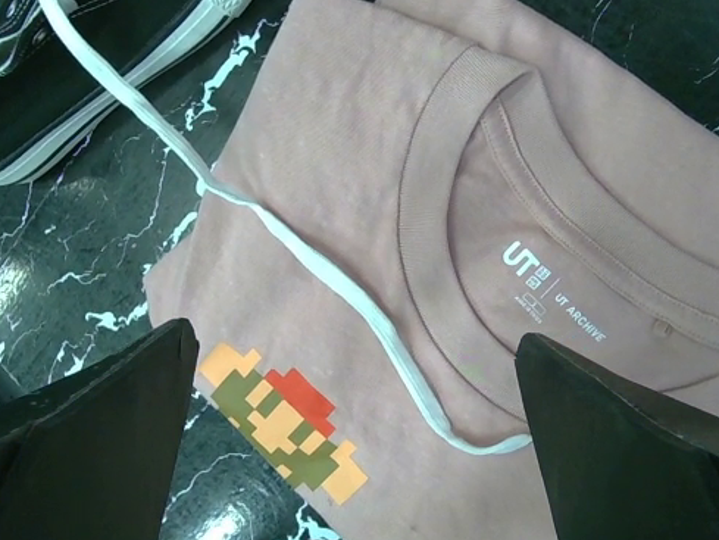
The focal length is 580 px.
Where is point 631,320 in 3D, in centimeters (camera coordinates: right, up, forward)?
(10.9, -2.0, 23.0)

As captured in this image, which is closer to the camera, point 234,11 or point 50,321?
point 234,11

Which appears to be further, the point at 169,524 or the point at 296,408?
the point at 169,524

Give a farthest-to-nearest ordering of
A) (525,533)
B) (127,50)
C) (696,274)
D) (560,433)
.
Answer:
1. (127,50)
2. (525,533)
3. (696,274)
4. (560,433)

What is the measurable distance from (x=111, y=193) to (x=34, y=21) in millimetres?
97

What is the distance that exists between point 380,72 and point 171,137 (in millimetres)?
93

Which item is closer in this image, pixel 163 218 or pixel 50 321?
pixel 163 218

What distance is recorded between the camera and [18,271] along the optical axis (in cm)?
33.6

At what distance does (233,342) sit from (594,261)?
0.165m

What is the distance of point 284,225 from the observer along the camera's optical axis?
252 mm

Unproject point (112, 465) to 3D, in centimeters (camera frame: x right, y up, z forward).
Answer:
(-4.4, -3.5, 10.1)

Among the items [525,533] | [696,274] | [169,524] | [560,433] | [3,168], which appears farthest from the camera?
[169,524]

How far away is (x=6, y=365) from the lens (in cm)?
34.5

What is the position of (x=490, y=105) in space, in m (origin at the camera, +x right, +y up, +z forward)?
(0.052, 0.066, 0.230)

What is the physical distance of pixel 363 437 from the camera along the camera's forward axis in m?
0.265

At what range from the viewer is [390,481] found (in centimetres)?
26.4

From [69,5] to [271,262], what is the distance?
13.8cm

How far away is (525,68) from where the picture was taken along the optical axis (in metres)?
0.224

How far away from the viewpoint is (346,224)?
0.826 ft

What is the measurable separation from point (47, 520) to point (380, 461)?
0.650 ft

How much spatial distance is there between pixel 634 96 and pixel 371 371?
15.9 centimetres

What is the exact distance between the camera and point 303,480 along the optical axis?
278 mm

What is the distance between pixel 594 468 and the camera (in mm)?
102
